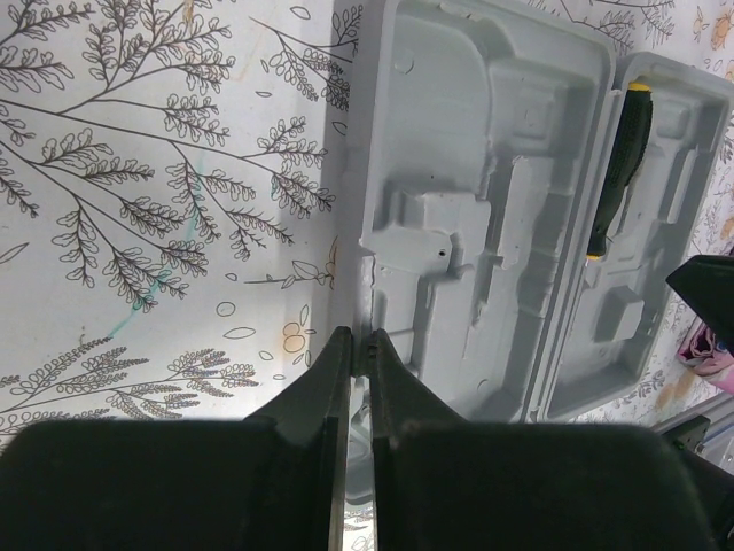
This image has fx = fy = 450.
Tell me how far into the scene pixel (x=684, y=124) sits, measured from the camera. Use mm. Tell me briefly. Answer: About 263 mm from the camera.
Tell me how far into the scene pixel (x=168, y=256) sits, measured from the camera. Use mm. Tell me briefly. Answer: About 139 mm from the camera.
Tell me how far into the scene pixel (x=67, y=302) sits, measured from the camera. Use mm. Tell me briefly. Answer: About 128 mm from the camera.
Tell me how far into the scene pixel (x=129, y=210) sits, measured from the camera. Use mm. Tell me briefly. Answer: About 129 mm from the camera.
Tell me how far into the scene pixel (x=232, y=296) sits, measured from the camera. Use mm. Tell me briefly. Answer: About 154 mm from the camera.
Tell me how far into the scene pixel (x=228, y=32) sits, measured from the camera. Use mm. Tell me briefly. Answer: About 128 mm from the camera.
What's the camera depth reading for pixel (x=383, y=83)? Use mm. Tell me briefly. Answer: Looks like 137 mm.
